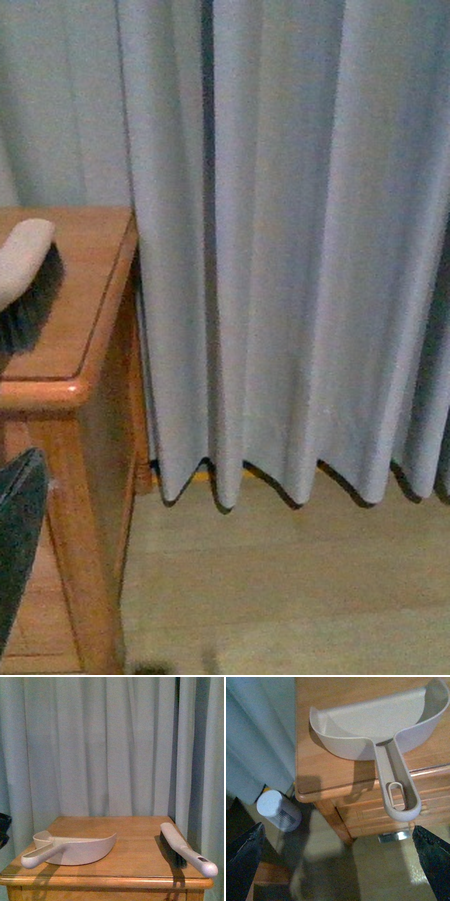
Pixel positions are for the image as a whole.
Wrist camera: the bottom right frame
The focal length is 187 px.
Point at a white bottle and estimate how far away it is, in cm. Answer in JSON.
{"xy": [278, 810], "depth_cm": 70.9}
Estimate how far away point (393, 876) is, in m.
0.647
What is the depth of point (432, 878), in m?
0.086
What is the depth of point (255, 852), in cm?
8.7
